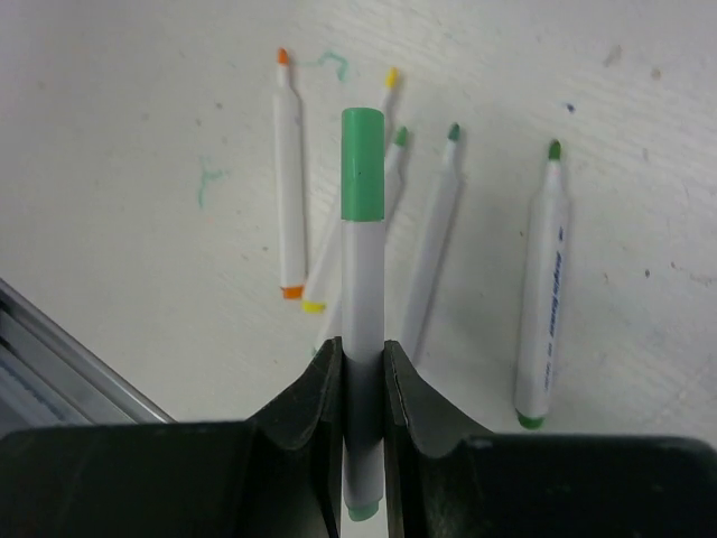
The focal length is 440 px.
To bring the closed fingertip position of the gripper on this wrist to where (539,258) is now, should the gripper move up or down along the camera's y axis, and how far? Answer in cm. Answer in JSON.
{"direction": "up", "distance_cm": 2.5}

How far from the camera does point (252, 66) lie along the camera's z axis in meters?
0.204

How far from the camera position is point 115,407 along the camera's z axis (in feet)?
0.930

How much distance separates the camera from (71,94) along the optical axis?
0.832 feet

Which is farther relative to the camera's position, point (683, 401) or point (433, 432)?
point (683, 401)

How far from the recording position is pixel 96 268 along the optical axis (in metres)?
0.274

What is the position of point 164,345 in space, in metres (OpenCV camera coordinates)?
(-0.122, 0.042, 0.263)

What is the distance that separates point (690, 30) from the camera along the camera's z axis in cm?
14.0

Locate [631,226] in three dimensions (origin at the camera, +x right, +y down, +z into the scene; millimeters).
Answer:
(95, -18, 157)

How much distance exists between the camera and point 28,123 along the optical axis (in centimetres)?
27.3

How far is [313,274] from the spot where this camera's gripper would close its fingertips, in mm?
66

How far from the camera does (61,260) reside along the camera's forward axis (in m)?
0.287

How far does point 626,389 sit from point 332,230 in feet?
0.448

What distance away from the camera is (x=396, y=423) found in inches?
3.12

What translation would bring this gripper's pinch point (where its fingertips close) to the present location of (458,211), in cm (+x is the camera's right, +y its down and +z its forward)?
(3.9, -4.4, 3.1)

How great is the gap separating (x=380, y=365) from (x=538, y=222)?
8.8cm

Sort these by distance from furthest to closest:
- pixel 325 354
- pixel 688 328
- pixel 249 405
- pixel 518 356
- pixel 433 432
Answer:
pixel 249 405, pixel 518 356, pixel 688 328, pixel 325 354, pixel 433 432

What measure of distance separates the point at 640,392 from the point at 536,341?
4.2 cm

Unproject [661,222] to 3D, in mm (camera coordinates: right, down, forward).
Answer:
(103, -19, 153)

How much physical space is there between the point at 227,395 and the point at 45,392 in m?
0.164

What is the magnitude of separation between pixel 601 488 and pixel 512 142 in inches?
6.13

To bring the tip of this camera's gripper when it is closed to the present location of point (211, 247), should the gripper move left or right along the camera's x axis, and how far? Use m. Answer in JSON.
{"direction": "left", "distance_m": 0.082}

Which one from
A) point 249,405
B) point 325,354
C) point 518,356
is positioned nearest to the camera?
point 325,354

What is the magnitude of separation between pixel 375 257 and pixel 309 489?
0.239ft

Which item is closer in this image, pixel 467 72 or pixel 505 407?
pixel 467 72

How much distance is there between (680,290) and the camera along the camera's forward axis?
155 mm

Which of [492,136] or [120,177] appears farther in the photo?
[120,177]
